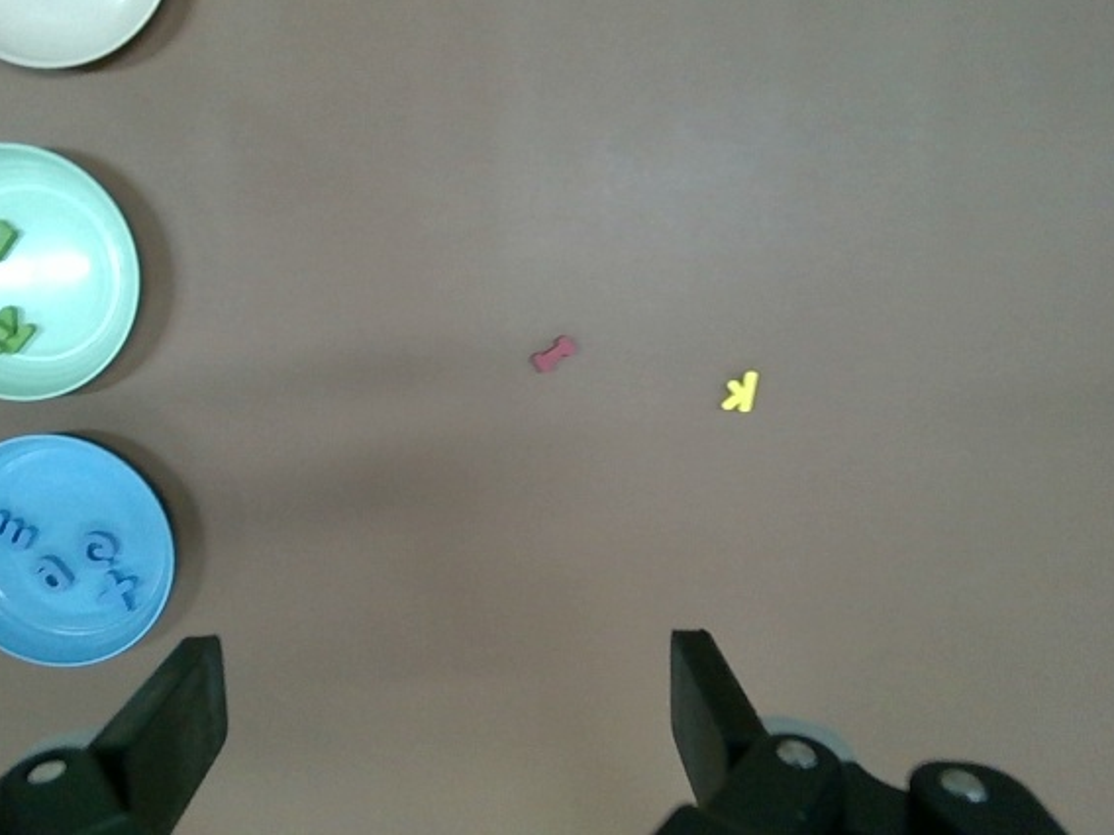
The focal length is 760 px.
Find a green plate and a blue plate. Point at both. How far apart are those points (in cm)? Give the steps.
Green plate: pixel (10, 242), depth ~ 59.2 cm
Blue plate: pixel (53, 541), depth ~ 63.1 cm
Offset in the image plane ~ 24.5 cm
Depth offset = 63.1 - 59.2 = 3.9 cm
Total distance = sqrt(offset in the image plane**2 + depth offset**2) = sqrt(24.5**2 + 3.9**2) = 24.8 cm
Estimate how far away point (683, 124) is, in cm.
57.9
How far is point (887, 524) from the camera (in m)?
0.611
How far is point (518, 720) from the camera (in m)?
0.644
